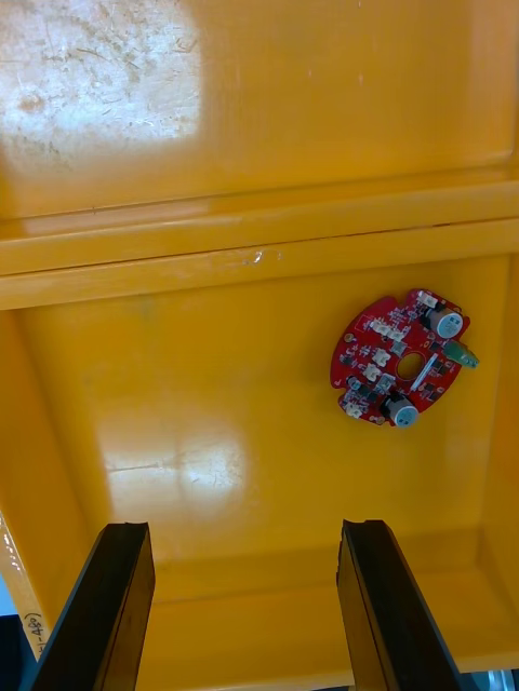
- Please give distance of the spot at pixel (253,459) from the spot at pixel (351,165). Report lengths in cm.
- 19.8 cm
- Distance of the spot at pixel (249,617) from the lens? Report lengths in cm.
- 32.6 cm
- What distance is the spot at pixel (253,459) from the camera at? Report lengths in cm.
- 29.6 cm
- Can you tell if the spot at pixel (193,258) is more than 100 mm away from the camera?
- yes
